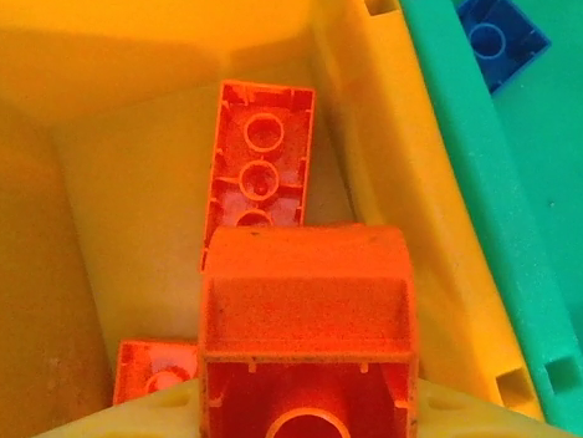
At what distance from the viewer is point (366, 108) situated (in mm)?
123

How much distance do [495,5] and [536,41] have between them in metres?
0.02

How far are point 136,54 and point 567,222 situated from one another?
0.528 ft

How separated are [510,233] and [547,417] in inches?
1.51

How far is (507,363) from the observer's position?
9.8cm

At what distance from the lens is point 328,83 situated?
0.16 meters

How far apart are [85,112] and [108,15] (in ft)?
0.19

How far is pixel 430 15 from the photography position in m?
0.11

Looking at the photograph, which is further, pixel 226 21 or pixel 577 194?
pixel 577 194

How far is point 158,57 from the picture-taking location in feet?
0.50

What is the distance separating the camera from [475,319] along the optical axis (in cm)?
10.0

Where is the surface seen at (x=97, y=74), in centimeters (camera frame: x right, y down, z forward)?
(-6.0, -4.5, 15.1)

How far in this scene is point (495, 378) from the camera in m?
0.10

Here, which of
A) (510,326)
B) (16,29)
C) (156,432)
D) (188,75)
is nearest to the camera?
(156,432)

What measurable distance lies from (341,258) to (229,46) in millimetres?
109

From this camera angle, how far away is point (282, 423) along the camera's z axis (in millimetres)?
73

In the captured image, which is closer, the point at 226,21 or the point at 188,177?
the point at 226,21

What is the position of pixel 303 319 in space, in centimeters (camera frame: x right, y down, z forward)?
(0.2, 1.4, 7.0)

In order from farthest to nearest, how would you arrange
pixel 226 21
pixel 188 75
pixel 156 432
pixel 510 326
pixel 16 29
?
pixel 188 75, pixel 226 21, pixel 16 29, pixel 510 326, pixel 156 432

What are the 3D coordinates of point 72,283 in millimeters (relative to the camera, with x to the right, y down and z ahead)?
(-71, 21, 158)

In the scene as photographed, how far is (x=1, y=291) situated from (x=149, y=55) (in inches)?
3.12

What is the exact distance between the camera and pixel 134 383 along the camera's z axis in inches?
6.14
